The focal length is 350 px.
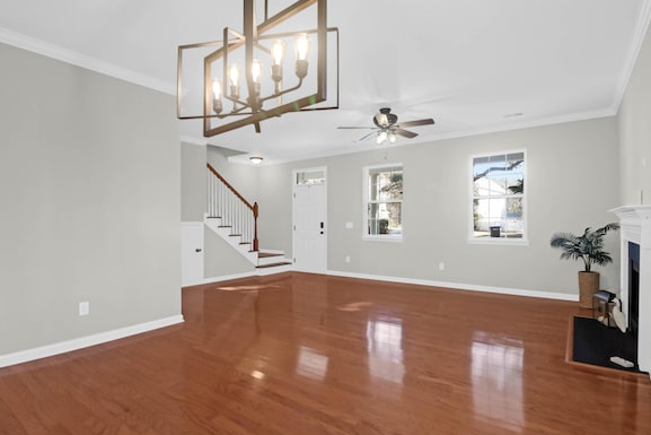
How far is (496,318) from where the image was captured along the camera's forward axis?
440cm

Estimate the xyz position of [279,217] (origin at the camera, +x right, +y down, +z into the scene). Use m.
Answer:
(-1.15, 0.00, 8.88)

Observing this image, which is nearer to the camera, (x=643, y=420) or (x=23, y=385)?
(x=643, y=420)

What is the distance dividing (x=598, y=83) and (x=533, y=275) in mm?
2888

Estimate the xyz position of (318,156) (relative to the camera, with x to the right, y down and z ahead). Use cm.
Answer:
(-14, -139, 810)

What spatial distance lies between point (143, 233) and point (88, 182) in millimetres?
747

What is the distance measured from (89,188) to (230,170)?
16.9 ft

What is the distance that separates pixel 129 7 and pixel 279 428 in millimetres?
3117

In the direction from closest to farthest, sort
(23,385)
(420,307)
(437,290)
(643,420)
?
(643,420) → (23,385) → (420,307) → (437,290)

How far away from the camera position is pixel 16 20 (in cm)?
289

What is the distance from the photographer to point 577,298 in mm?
5157

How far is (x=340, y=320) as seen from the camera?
14.3ft

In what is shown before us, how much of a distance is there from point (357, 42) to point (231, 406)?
307 centimetres

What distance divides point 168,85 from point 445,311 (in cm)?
446

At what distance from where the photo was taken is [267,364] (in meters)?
3.03

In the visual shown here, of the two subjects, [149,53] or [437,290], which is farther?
[437,290]

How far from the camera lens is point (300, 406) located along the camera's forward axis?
234 centimetres

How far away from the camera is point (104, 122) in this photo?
3.69 m

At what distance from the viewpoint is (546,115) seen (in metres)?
5.25

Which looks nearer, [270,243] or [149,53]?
[149,53]

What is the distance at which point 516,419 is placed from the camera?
2.16m

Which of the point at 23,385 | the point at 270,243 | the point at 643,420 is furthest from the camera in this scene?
the point at 270,243

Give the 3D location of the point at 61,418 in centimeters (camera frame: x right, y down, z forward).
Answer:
(-165, 126, 226)
